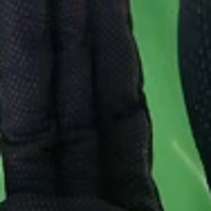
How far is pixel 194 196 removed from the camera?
1.396 metres

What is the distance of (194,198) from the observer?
1397 mm

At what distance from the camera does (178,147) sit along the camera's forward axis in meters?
1.352

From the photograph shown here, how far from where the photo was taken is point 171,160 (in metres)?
1.357

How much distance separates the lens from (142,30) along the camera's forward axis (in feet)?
4.121

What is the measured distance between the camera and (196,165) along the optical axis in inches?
54.13
